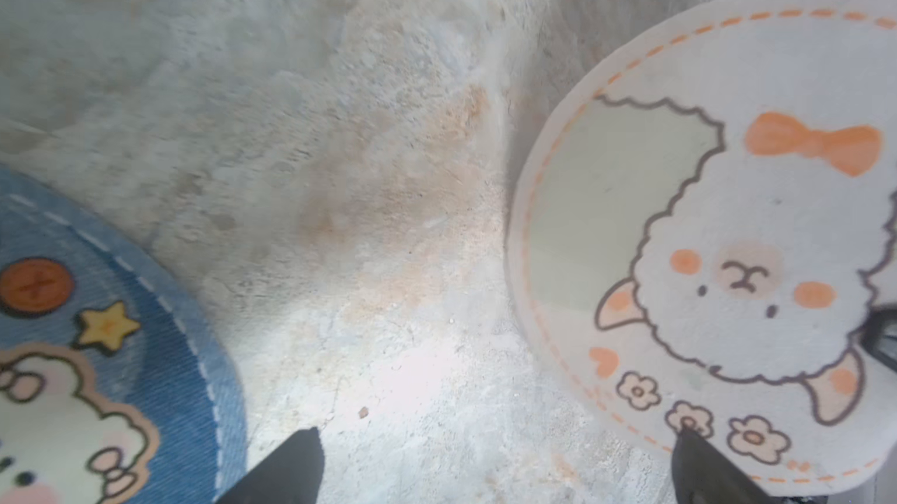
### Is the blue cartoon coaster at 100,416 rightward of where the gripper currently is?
no

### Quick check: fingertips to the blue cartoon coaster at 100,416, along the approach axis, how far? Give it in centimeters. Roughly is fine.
1 centimeter

